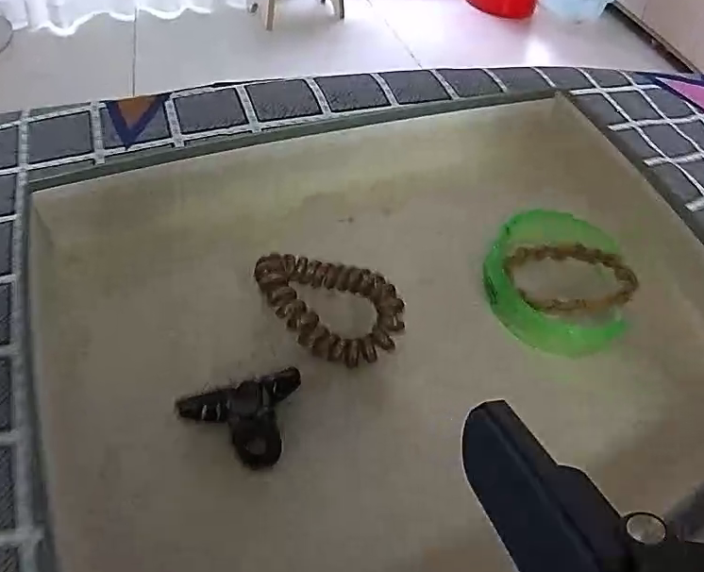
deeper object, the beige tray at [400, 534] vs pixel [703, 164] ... Pixel [703, 164].
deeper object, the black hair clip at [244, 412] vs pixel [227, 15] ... Pixel [227, 15].
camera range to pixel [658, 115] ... 38 cm.
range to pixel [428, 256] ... 26 cm.
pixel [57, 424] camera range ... 17 cm.
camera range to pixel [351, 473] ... 19 cm.
